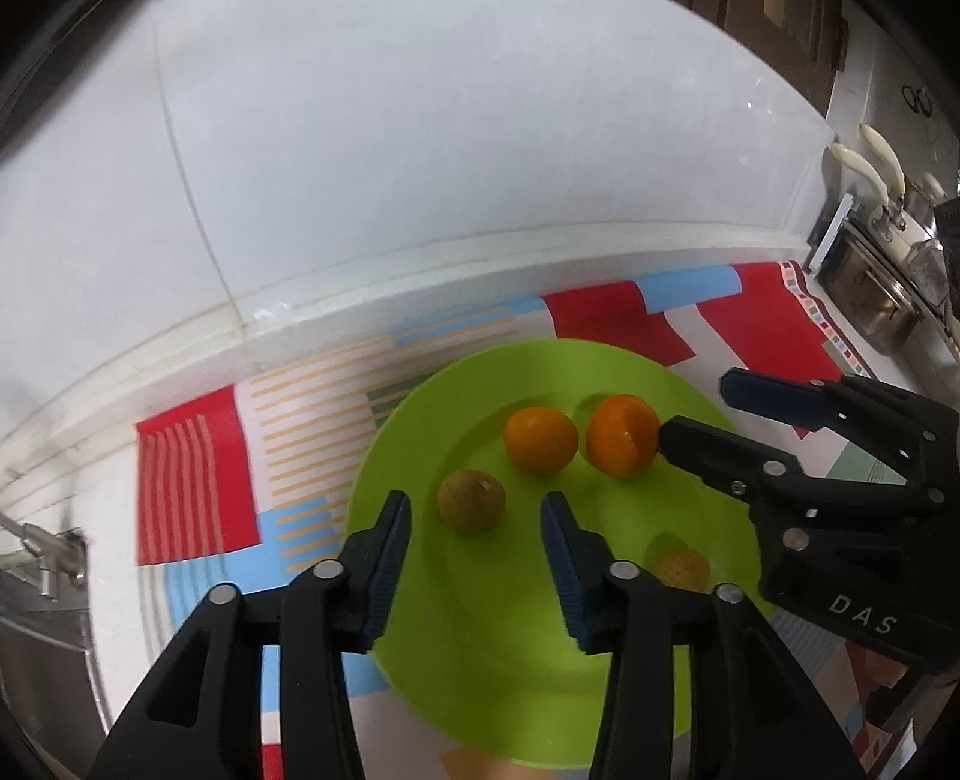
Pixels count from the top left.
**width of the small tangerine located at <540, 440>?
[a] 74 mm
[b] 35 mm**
b

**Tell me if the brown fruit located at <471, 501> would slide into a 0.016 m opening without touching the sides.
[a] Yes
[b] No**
b

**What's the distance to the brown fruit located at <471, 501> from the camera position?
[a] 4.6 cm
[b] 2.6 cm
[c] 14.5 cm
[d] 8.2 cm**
c

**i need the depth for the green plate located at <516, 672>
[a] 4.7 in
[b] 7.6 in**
a

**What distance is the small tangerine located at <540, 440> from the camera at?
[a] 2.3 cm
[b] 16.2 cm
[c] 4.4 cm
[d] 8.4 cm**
b

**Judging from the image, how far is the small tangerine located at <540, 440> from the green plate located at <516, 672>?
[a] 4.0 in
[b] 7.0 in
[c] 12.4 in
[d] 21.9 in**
a

